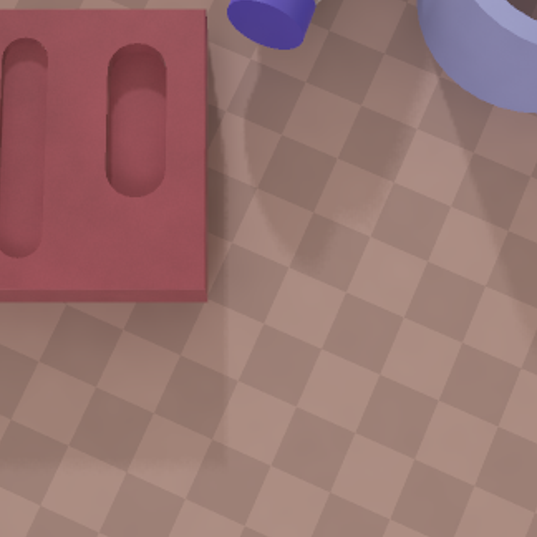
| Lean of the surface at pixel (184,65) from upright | 90 deg |
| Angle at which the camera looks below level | 77 deg |
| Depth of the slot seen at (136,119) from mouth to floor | 0.7cm |
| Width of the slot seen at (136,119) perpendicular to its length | 2.1cm |
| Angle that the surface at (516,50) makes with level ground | 90 deg |
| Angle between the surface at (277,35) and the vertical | 0 deg |
